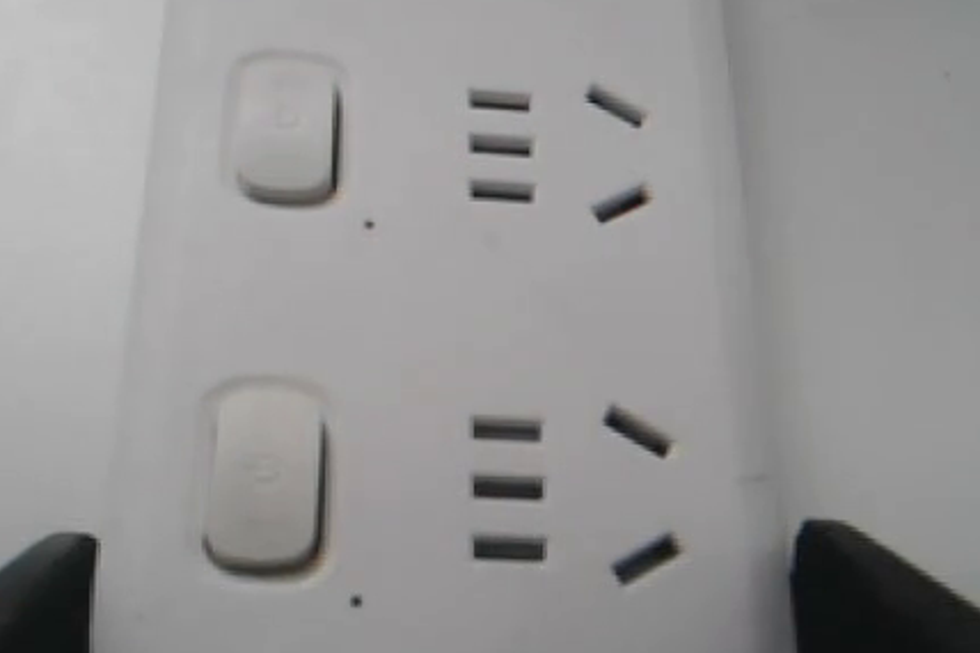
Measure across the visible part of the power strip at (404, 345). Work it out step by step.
Real size ≈ 6.6 cm
Endpoints: (131, 345), (749, 345)
Size in the image = 749 - 131 = 618 px
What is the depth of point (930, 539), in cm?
14.6
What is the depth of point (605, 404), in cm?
11.8
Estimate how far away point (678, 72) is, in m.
0.14
